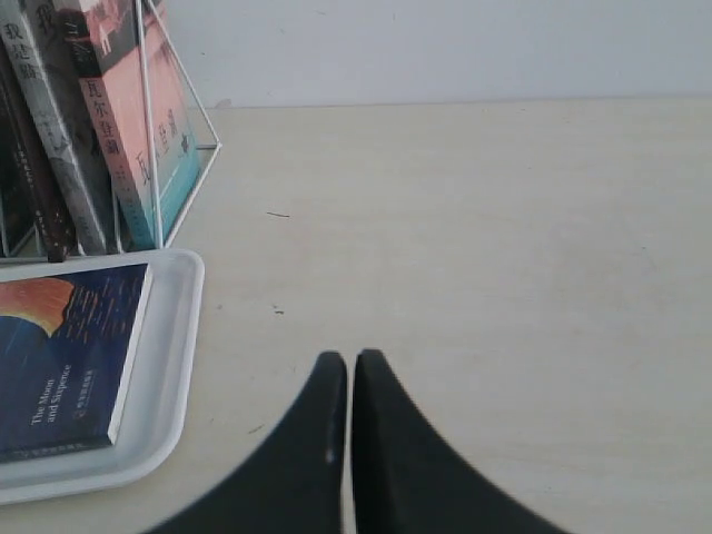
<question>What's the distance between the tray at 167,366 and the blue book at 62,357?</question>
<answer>The distance is about 6.2 centimetres.</answer>
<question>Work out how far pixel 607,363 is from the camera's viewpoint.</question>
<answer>Approximately 33.4 centimetres.</answer>
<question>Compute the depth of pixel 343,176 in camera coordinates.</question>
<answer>It's 53.0 centimetres away.</answer>
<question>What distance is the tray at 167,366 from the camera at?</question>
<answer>About 34.8 centimetres.</answer>
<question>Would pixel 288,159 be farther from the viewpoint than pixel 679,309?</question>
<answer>Yes.</answer>
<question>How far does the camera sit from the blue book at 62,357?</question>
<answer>It's about 33.9 centimetres away.</answer>
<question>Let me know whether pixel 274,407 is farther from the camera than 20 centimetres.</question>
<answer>Yes.</answer>
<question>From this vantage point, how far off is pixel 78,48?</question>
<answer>I'd estimate 34.3 centimetres.</answer>
